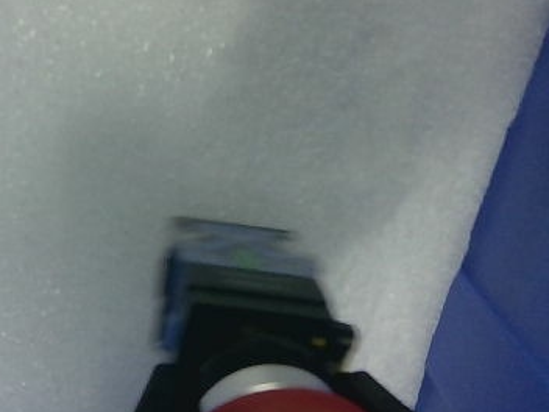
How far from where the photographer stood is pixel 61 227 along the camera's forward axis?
7.31 inches

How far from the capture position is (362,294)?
209 millimetres

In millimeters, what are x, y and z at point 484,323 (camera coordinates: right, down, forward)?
(54, 30, 198)

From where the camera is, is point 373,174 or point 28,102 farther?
point 373,174

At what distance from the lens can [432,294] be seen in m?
0.213

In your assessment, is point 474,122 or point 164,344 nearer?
point 164,344

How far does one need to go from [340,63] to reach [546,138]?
5.3 cm

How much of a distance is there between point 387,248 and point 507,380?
0.142 feet

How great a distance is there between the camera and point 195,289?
0.154 metres

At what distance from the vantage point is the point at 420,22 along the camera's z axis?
0.180 metres

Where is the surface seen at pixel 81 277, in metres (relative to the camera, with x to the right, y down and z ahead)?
(-0.052, 0.019, 0.192)

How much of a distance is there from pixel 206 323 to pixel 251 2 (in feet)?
0.251

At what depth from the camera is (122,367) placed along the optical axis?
20.6 centimetres

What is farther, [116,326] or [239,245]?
[116,326]

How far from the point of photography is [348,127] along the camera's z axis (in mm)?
188

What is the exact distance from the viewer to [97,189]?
0.601 ft

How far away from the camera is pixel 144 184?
18.5cm

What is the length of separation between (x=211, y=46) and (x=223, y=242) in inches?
1.92

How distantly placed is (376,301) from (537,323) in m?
0.045

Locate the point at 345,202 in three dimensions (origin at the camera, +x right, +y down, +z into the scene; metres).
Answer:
(0.019, -0.001, 0.196)
